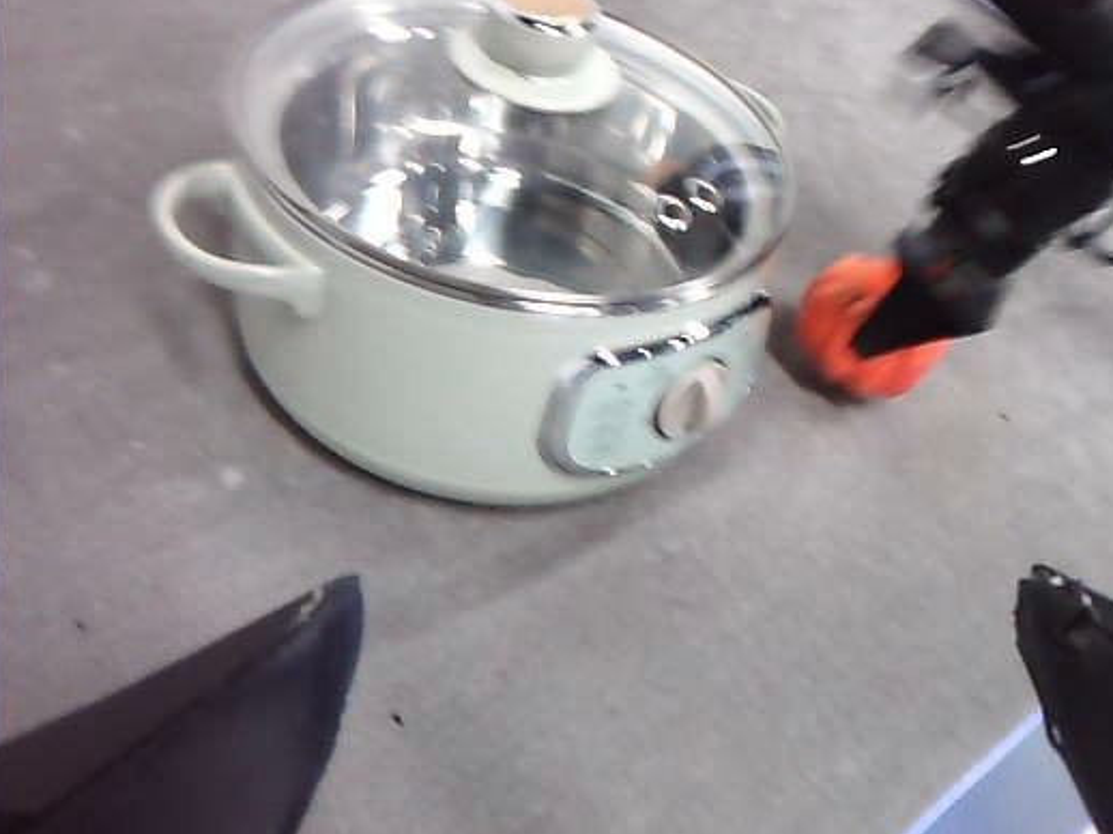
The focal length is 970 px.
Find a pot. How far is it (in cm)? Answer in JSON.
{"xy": [475, 299], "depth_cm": 34.5}
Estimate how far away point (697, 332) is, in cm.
38.8
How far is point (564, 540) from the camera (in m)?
0.454
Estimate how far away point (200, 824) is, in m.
0.095
